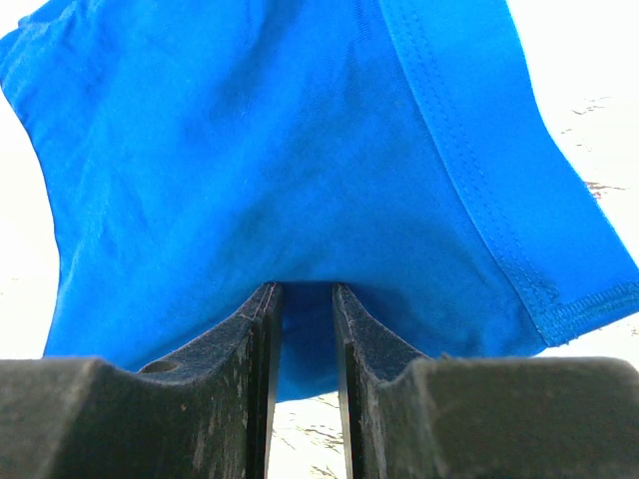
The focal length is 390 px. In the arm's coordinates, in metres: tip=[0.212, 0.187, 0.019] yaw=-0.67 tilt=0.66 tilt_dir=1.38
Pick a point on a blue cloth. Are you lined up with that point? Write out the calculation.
Blue cloth: at (230, 145)
Spot straight below the gripper: (308, 292)
Gap right in the image ≈ -0.028 m
Gap up in the image ≈ 0.054 m
Image right, in the arm's axes = (cos(yaw), sin(yaw)) = (cos(-0.67), sin(-0.67)) = (0.784, -0.621)
Image up, in the arm's axes = (-sin(yaw), cos(yaw)) = (0.621, 0.784)
Move = gap right × image right + gap up × image up = -0.028 × (0.784, -0.621) + 0.054 × (0.621, 0.784) = (0.012, 0.060) m
Goal = tip + move = (0.212, 0.187) + (0.012, 0.060) = (0.224, 0.247) m
Distance to move = √(0.012² + 0.060²) = 0.061 m
Lined up (within 0.02 m)? 0.061 ≥ 0.02, so no
